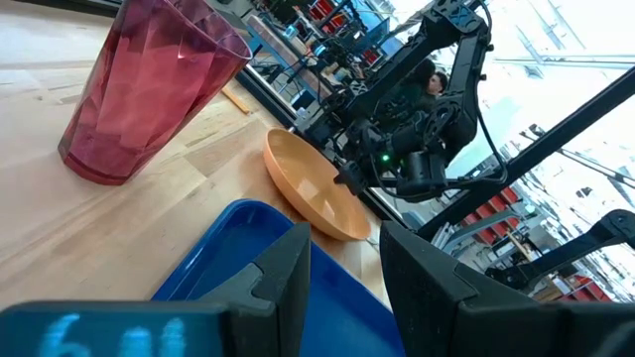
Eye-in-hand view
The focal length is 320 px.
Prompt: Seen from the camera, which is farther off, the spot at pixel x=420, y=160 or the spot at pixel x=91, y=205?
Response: The spot at pixel x=420, y=160

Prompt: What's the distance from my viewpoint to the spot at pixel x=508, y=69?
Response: 4.303 m

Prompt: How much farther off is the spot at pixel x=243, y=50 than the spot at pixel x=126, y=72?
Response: 0.047 m

